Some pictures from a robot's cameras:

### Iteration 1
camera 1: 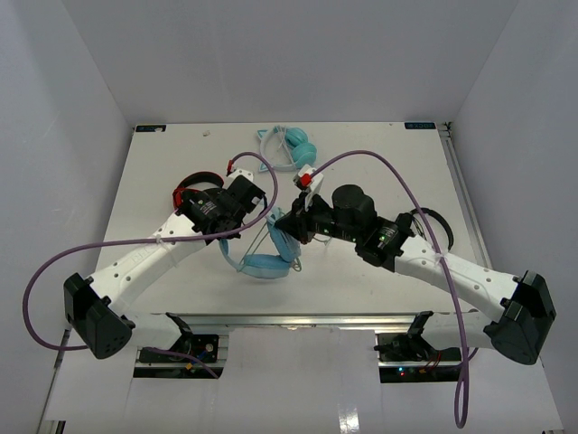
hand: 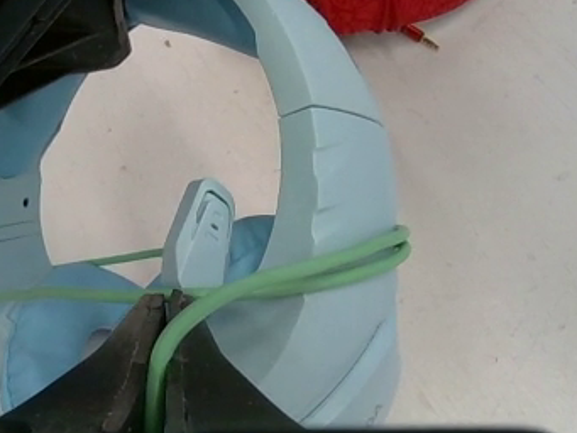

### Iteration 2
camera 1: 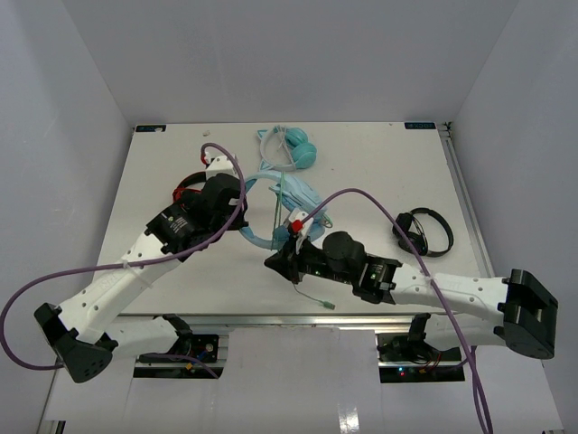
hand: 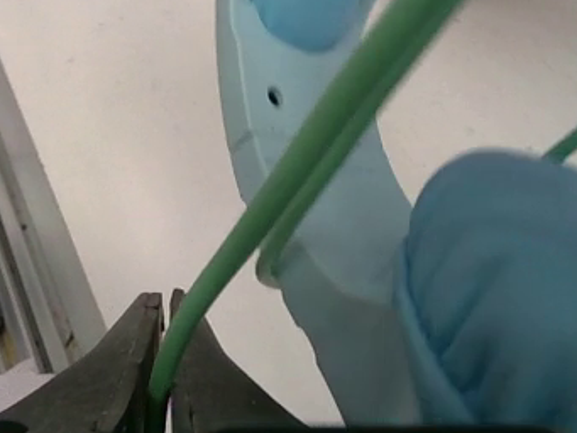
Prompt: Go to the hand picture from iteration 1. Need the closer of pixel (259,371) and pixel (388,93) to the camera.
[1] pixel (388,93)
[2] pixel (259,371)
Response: [2]

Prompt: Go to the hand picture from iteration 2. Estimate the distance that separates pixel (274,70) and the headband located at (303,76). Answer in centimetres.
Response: 0.7 cm.

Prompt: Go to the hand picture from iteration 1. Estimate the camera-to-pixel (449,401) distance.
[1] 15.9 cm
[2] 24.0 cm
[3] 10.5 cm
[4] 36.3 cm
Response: [4]

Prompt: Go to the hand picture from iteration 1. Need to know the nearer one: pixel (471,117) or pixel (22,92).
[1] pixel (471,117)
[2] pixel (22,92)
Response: [2]

